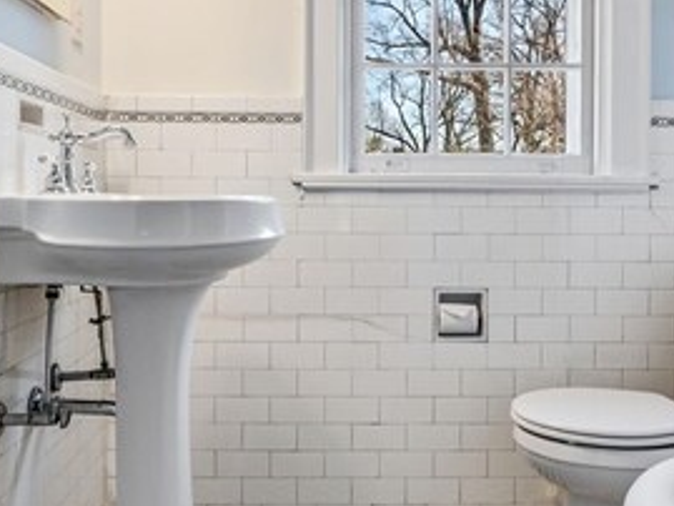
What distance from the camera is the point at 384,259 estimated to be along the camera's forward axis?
82.0 inches

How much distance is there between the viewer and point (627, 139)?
209 centimetres

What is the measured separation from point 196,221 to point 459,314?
1084 millimetres

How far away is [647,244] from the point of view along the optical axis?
210cm

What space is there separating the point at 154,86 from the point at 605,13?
134 centimetres

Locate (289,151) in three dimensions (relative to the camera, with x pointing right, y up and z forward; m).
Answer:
(-0.14, 0.30, 2.08)

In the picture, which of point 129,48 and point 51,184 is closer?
point 51,184

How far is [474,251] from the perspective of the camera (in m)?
2.09

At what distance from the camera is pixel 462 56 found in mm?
2158

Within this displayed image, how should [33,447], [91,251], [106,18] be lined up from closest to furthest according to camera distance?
[91,251]
[33,447]
[106,18]

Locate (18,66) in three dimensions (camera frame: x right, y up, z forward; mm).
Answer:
(-655, 386, 1460)

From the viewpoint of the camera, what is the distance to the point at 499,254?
2088mm

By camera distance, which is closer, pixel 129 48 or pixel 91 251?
pixel 91 251

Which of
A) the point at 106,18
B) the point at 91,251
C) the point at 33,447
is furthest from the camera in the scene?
the point at 106,18

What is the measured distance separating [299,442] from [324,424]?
0.29ft

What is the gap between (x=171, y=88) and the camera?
208cm

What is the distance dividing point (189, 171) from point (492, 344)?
1.00m

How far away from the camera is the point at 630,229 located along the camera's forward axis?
209cm

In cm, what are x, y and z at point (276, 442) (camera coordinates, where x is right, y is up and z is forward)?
(-17, -54, 212)

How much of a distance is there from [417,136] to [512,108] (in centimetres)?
30

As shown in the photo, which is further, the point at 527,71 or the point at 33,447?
the point at 527,71

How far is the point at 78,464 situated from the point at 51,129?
87cm

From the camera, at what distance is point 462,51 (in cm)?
216
